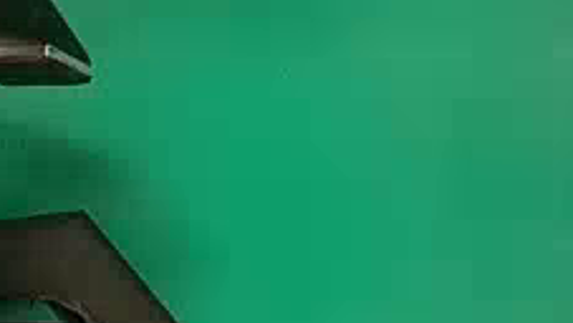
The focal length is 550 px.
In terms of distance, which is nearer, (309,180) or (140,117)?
(140,117)

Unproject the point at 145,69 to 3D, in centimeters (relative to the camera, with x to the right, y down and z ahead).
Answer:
(-5.3, -3.5, 21.5)

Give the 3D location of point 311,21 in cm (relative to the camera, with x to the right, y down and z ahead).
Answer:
(1.3, -6.6, 26.5)

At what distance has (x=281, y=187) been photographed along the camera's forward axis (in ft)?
0.792

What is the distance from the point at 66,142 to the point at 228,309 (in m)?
0.088

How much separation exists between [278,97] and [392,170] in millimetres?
74

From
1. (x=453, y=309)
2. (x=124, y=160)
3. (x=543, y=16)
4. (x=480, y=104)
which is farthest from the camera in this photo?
(x=543, y=16)

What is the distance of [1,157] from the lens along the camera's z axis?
0.605 ft

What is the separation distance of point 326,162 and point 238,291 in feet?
0.243

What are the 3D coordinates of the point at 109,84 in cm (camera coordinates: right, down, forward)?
(-6.4, -2.8, 20.7)

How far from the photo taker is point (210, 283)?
21.6 centimetres

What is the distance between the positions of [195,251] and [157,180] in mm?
31

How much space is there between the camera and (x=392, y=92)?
11.38 inches

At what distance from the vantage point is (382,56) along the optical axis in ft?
0.947

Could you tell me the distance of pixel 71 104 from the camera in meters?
0.199

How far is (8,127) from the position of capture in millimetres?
187

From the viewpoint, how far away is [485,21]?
1.132 feet

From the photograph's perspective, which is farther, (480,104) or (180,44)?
(480,104)

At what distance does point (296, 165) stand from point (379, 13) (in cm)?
10.2

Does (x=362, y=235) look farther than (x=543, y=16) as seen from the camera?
No

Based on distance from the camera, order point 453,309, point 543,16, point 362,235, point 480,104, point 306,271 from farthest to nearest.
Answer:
point 543,16 > point 480,104 > point 453,309 > point 362,235 > point 306,271

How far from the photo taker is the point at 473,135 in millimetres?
323

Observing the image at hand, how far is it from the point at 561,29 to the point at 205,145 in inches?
11.91
